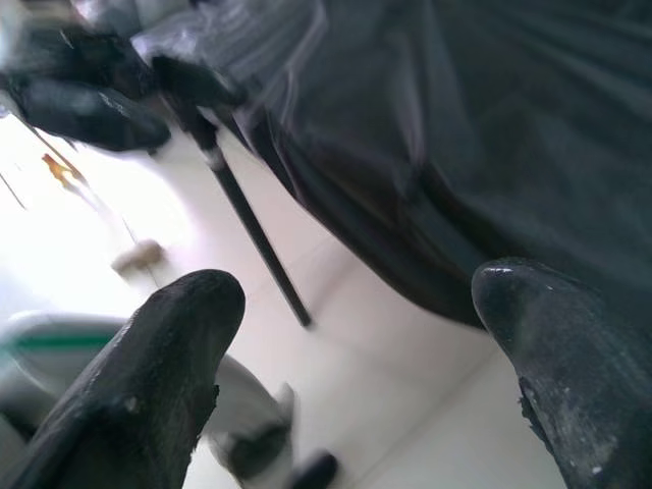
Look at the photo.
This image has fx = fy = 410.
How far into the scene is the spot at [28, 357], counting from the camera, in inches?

11.6 in

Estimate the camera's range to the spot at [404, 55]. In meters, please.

0.285 m

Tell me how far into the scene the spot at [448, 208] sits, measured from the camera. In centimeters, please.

19.3 cm

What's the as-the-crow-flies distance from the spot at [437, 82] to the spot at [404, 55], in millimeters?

49 mm

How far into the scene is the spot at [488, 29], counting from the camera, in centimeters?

27.7 cm

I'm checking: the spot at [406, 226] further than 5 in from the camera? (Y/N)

Y

